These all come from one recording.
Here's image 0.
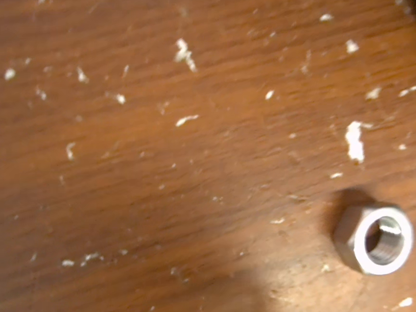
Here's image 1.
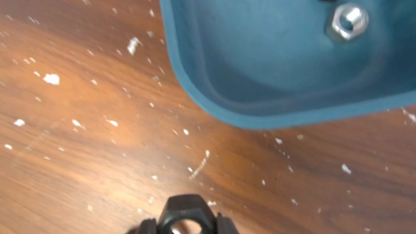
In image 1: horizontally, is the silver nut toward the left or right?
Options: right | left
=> right
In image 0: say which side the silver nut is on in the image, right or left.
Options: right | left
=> right
